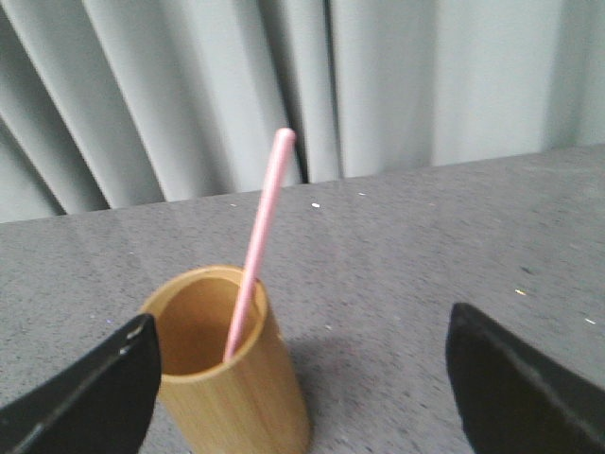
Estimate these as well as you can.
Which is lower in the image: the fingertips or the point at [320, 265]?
The fingertips
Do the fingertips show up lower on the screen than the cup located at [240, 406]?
No
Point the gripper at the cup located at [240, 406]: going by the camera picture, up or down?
Down
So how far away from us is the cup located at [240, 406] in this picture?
About 245 mm
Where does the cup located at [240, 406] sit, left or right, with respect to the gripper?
Left
